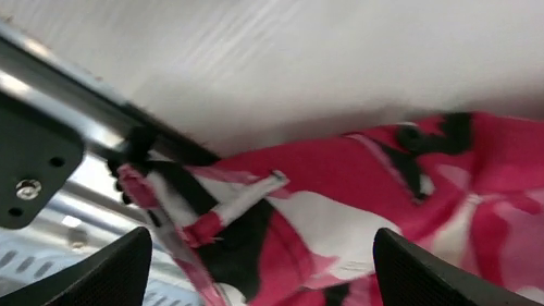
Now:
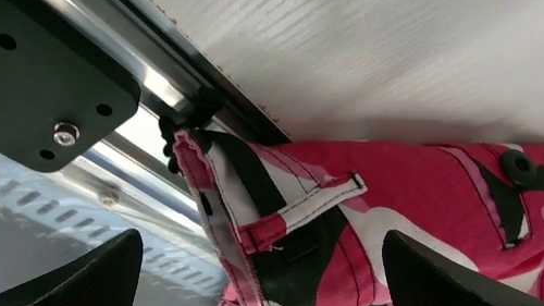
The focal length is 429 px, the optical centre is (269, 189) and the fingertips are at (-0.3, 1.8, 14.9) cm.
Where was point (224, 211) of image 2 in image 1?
[169, 220]
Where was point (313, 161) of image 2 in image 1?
[240, 168]
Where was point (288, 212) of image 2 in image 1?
[220, 209]
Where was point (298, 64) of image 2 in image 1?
[208, 92]
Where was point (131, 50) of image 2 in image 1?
[70, 110]
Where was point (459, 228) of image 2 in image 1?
[370, 195]
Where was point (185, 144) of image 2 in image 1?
[129, 175]
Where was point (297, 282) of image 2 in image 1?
[240, 264]
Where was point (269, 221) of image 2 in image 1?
[206, 219]
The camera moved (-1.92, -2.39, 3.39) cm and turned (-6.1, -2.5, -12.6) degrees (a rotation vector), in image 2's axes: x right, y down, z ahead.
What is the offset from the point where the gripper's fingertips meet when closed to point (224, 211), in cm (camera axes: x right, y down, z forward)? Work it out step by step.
Same point in image 1: (169, 220)
Lens distortion: small
Without the rotation = (169, 220) rotated by (6.1, 2.5, 12.6) degrees = (189, 154)
Parallax in y = 154 - 211 = -57 px
Pixels from centre = 154 - 189 = -35 px
Depth = (focal length · move down - pixels from centre · move ahead) / parallax = (429 · (-2.39) - (-35) · 3.39) / (-57) = (-1025.31 - (-118.65)) / (-57) = -906.66 / (-57) = 15.9 cm
Right of the camera = (x - centre x) · depth / focal length = (224 - 269) · 15.9 / 429 = -1.7 cm
Down from the camera = (y - centre y) · depth / focal length = (211 - 189) · 15.9 / 429 = 0.8 cm
From the fingertips = (right, down, depth) - fingertips = (-1.7, 0.8, 15.9) - (-0.3, 1.8, 14.9) = (-1.4, -1.0, 1.0) cm
Is that point where the fingertips would close? maybe
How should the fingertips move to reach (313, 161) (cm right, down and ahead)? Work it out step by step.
Same point in image 1: (240, 168)
Lens distortion: small
Without the rotation = (240, 168) rotated by (6.1, 2.5, 12.6) degrees = (269, 118)
Parallax in x = 269 - 313 = -44 px
Pixels from centre = 269 - 269 = 0 px
Depth = (focal length · move right - pixels from centre · move ahead) / parallax = (429 · (-1.92) - 0 · 3.39) / (-44) = (-823.68 - 0) / (-44) = -823.68 / (-44) = 18.7 cm
Right of the camera = (x - centre x) · depth / focal length = (313 - 269) · 18.7 / 429 = 1.9 cm
Down from the camera = (y - centre y) · depth / focal length = (161 - 189) · 18.7 / 429 = -1.2 cm
From the fingertips = (right, down, depth) - fingertips = (1.9, -1.2, 18.7) - (-0.3, 1.8, 14.9) = (2.2, -3.0, 3.8) cm
Is that point where the fingertips would close? no
